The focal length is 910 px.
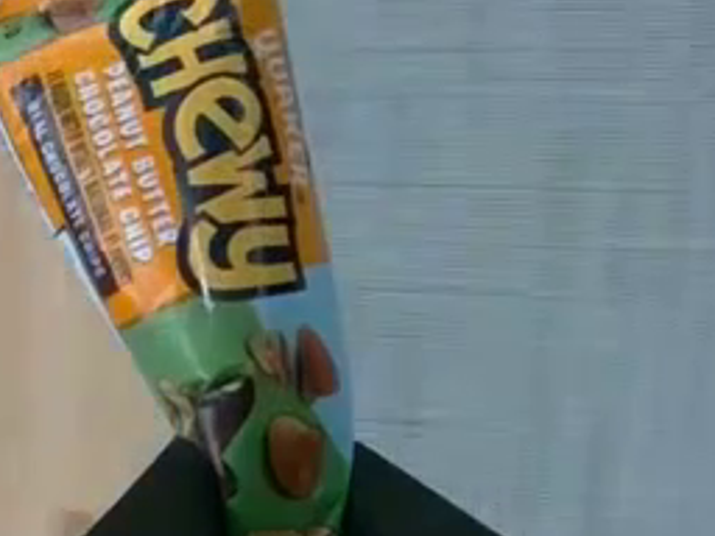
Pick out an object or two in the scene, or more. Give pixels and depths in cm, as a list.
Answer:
- tan-green-orange granola bar (185,235): 8.6 cm

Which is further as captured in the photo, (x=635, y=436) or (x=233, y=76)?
(x=635, y=436)

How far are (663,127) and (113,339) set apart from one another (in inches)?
5.70

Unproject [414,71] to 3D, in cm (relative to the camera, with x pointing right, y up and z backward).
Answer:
(1.3, 4.8, -23.0)

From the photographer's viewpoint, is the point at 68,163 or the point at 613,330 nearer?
the point at 68,163

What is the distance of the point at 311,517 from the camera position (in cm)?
8.6

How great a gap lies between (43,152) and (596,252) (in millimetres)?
160

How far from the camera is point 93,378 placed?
23.9 cm

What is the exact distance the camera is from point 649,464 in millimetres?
222

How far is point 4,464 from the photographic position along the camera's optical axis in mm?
242

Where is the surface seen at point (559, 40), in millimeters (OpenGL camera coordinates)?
(46, 53, -226)

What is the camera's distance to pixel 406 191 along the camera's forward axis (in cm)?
22.9

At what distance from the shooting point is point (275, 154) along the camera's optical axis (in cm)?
8.8

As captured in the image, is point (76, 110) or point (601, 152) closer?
point (76, 110)

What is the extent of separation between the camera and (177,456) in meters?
0.096

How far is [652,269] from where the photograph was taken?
22.1 centimetres

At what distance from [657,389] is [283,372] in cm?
15.5

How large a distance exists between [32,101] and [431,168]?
14.9cm
